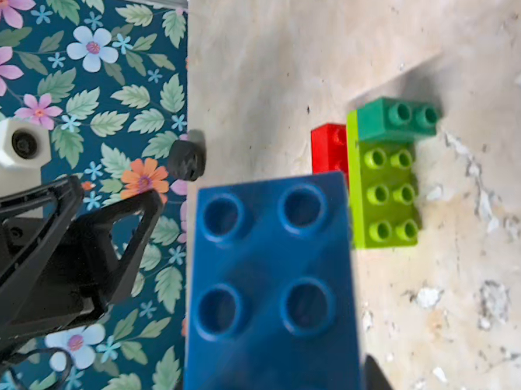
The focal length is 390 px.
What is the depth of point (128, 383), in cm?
71.6
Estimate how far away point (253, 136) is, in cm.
40.3
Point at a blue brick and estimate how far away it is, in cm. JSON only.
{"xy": [274, 388], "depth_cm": 6.3}
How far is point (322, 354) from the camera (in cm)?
6.3
